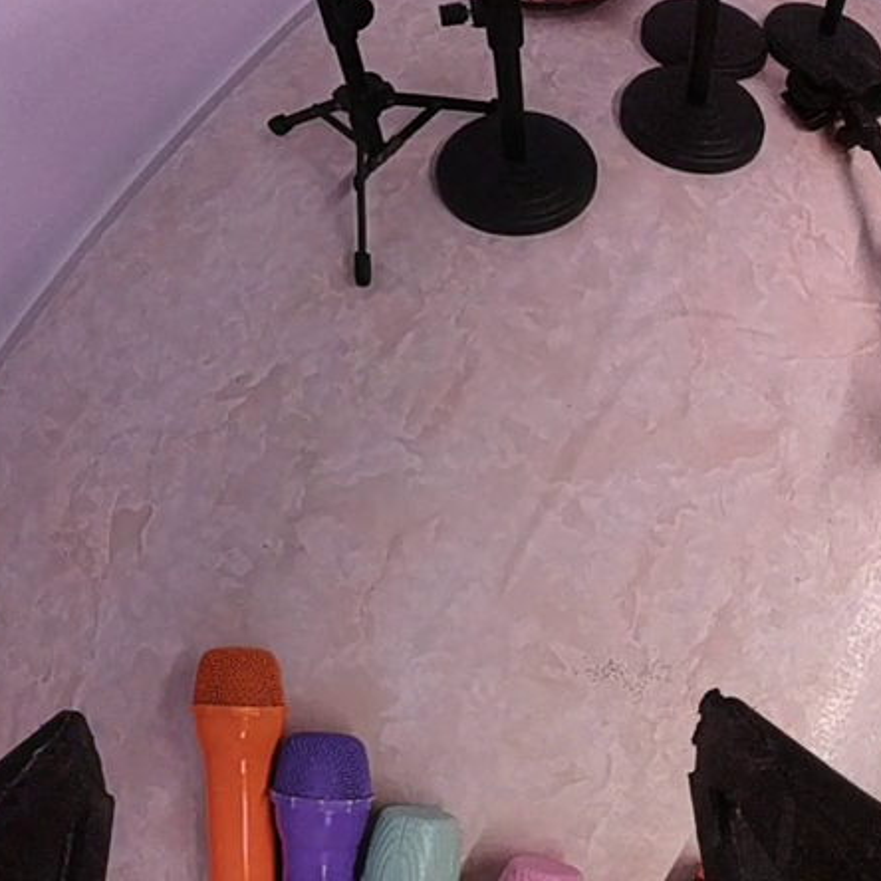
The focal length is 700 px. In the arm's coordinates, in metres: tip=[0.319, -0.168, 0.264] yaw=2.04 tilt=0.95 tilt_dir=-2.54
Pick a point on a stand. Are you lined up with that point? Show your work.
Stand: at (368, 96)
Spot straight below the gripper: (497, 745)
Error right in the image ≈ -0.043 m
Error up in the image ≈ 0.385 m
Image right, in the arm's axes = (cos(yaw), sin(yaw)) = (cos(2.04), sin(2.04)) = (-0.452, 0.892)
Image up, in the arm's axes = (-sin(yaw), cos(yaw)) = (-0.892, -0.452)
Move = error right · image right + error up · image up = -0.043 · (-0.452, 0.892) + 0.385 · (-0.892, -0.452) = (-0.324, -0.212) m
Goal = tip + move = (0.319, -0.168) + (-0.324, -0.212) = (-0.005, -0.380) m
Length of the move = √((-0.324)² + (-0.212)²) = 0.387 m
Lined up (within 0.02 m)? 0.387 ≥ 0.02, so no
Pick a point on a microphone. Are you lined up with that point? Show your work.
Microphone: at (322, 786)
Spot straight below the gripper: (497, 745)
Error right in the image ≈ -0.076 m
Error up in the image ≈ -0.017 m
Image right, in the arm's axes = (cos(yaw), sin(yaw)) = (cos(2.04), sin(2.04)) = (-0.452, 0.892)
Image up, in the arm's axes = (-sin(yaw), cos(yaw)) = (-0.892, -0.452)
Move = error right · image right + error up · image up = -0.076 · (-0.452, 0.892) + (-0.017) · (-0.892, -0.452) = (0.050, -0.060) m
Goal = tip + move = (0.319, -0.168) + (0.050, -0.060) = (0.369, -0.228) m
Length of the move = √(0.050² + (-0.060)²) = 0.078 m
Lined up (within 0.02 m)? 0.078 ≥ 0.02, so no
